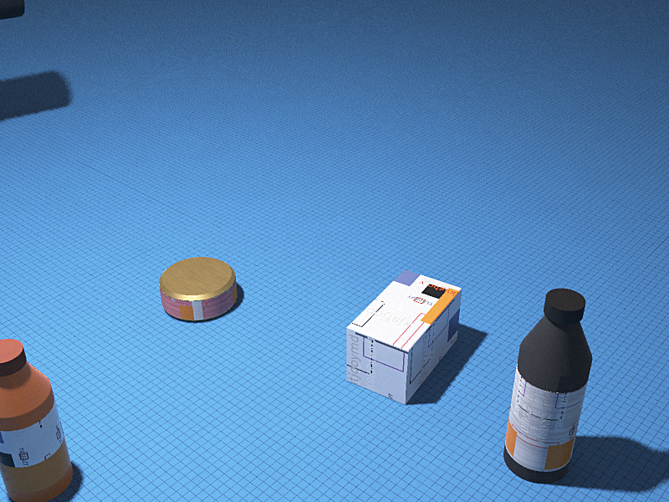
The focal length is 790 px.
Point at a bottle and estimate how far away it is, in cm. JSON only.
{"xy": [548, 391], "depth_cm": 62.5}
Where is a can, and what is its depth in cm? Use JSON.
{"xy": [198, 289], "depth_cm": 86.6}
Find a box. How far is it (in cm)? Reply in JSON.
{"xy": [402, 335], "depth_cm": 74.3}
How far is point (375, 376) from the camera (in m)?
0.77
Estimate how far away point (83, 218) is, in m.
1.07
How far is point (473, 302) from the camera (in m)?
0.90
